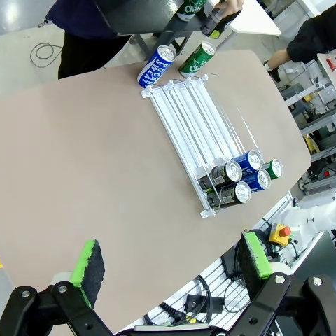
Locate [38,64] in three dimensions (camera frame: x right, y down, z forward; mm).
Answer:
(-856, -705, 1452)

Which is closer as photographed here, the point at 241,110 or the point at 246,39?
the point at 241,110

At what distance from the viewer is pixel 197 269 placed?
2.016 ft

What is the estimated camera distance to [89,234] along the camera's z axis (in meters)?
0.510

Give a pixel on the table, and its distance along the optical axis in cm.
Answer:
(68, 176), 52.2 cm

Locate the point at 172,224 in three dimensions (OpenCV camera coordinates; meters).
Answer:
(0.012, 0.138, 0.614)

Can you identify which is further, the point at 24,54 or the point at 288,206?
the point at 24,54

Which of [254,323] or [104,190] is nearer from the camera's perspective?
[254,323]

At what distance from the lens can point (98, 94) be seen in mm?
609

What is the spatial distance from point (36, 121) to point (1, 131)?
0.280 feet

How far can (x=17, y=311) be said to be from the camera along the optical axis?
0.081 meters

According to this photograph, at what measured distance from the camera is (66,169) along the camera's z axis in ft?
1.718

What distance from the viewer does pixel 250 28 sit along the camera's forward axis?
1.152 m

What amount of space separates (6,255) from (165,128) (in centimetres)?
49.8

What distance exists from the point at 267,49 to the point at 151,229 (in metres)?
3.325

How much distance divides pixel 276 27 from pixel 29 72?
163.0 centimetres

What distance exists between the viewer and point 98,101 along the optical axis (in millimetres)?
603

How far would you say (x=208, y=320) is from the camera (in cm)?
70.3
